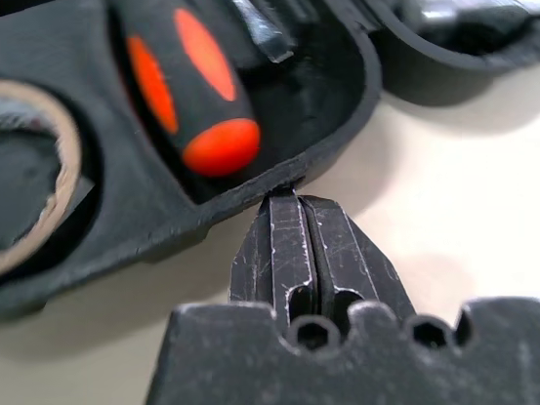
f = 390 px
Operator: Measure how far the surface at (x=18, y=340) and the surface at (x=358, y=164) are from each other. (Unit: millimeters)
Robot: About 106mm.
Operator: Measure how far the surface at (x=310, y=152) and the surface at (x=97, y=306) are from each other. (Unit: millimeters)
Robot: About 70mm.
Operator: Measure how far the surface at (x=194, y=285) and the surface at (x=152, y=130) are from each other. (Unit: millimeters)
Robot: About 45mm.
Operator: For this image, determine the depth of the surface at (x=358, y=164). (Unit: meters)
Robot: Close to 0.119m.
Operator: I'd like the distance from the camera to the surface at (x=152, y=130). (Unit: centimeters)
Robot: About 11.0cm from the camera.
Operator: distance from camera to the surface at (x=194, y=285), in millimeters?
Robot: The depth is 108mm.
